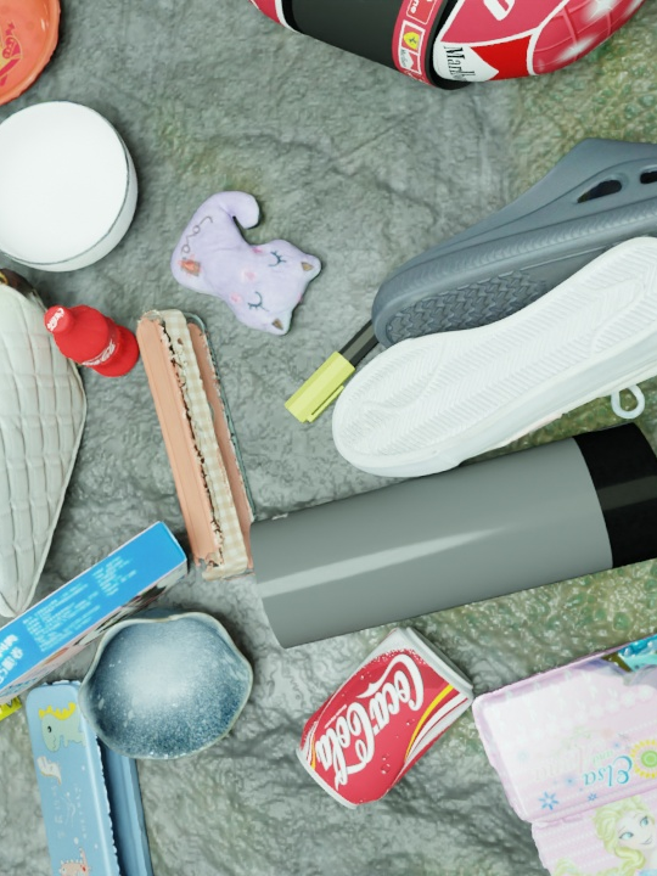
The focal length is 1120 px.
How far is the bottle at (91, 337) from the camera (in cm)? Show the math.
Endpoints: (46, 311), (134, 366)
Actual size ≈ 6.7 cm
Size in the image = √((134 - 46)² + (366 - 311)²) = 104 px
Depth = focal length × actual size / size in the image = 1120 × 6.7 / 104 = 72.2 cm
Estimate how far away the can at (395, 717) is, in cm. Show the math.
Endpoints: (441, 656), (318, 784)
Actual size ≈ 10.9 cm
Size in the image = √((441 - 318)² + (784 - 656)²) = 178 px
Depth = focal length × actual size / size in the image = 1120 × 10.9 / 178 = 68.6 cm
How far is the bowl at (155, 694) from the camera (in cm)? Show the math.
Endpoints: (79, 685), (252, 685)
Actual size ≈ 11.2 cm
Size in the image = 252 - 79 = 173 px
Depth = focal length × actual size / size in the image = 1120 × 11.2 / 173 = 72.5 cm
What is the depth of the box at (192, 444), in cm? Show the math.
Endpoints: (165, 310), (234, 576)
Actual size ≈ 18.5 cm
Size in the image = √((234 - 165)² + (576 - 310)²) = 275 px
Depth = focal length × actual size / size in the image = 1120 × 18.5 / 275 = 75.3 cm
